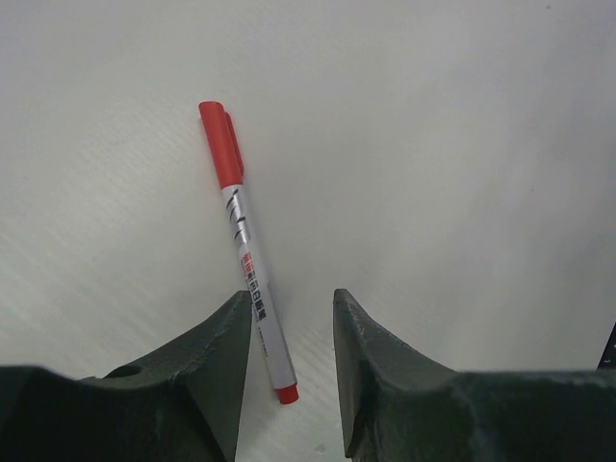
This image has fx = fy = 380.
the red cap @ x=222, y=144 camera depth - 17.2 cm
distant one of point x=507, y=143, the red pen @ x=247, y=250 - point x=507, y=143
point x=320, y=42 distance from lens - 21.2 cm
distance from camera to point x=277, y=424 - 16.5 cm
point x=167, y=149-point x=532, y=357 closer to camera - point x=167, y=149
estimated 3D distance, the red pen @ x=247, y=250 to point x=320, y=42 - 12.8 cm
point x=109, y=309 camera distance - 15.2 cm
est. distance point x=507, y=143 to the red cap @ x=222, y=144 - 18.6 cm
